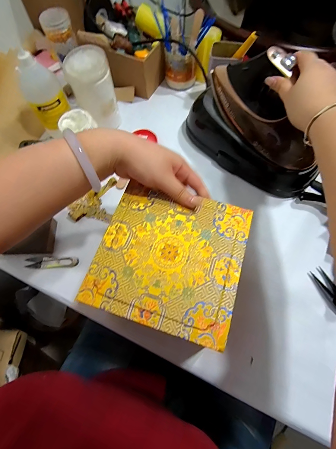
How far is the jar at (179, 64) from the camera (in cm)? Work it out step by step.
Opposite edges: (177, 44), (178, 90)
True size ~ 11.7 cm
Apparent size = sqrt((178 - 177)**2 + (90 - 44)**2) = 46 px
Focal length ~ 240 px
Distance = focal length * true size / apparent size = 240 * 11.7 / 46 = 61.0 cm
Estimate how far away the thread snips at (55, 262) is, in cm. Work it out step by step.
Opposite edges: (25, 260), (79, 260)
True size ~ 10.2 cm
Apparent size = 79 - 25 = 54 px
Distance = focal length * true size / apparent size = 240 * 10.2 / 54 = 45.3 cm
